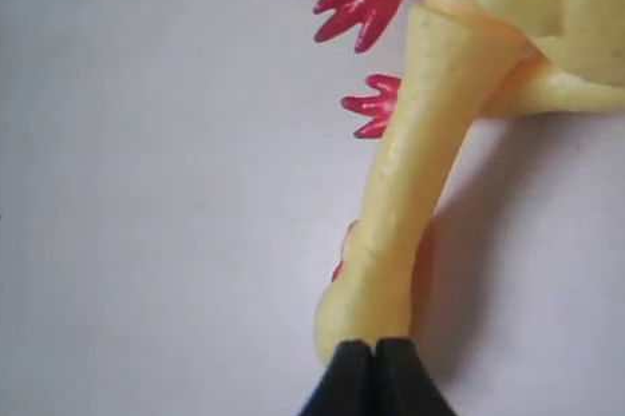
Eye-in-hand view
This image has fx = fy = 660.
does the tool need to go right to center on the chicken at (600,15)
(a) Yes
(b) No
(a) Yes

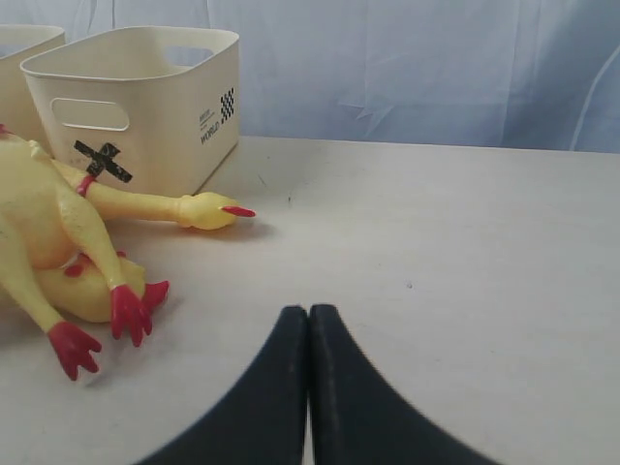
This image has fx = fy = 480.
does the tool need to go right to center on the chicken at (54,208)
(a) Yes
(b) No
(b) No

